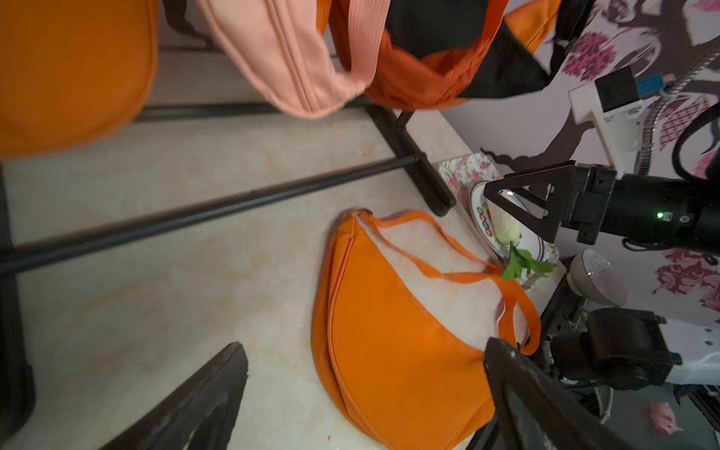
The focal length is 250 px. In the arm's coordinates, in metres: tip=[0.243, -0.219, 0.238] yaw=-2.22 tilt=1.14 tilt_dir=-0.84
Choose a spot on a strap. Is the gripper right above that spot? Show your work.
Strap: at (511, 289)
Going straight down, the gripper lands at: (281, 392)
Error right in the picture ≈ 0.370 m
Error up in the picture ≈ 0.151 m
Picture right, in the arm's axes = (cos(yaw), sin(yaw)) = (cos(-2.22), sin(-2.22)) = (-0.605, -0.797)
Picture up, in the arm's axes = (-sin(yaw), cos(yaw)) = (0.797, -0.605)
Move = error right × picture right + error up × picture up = 0.370 × (-0.605, -0.797) + 0.151 × (0.797, -0.605) = (-0.104, -0.386) m
New position = tip + move = (0.243, -0.219) + (-0.104, -0.386) = (0.139, -0.605) m
Length of the move = √((-0.104)² + (-0.386)²) = 0.400 m
Lined up (within 0.02 m)? 0.400 ≥ 0.02, so no
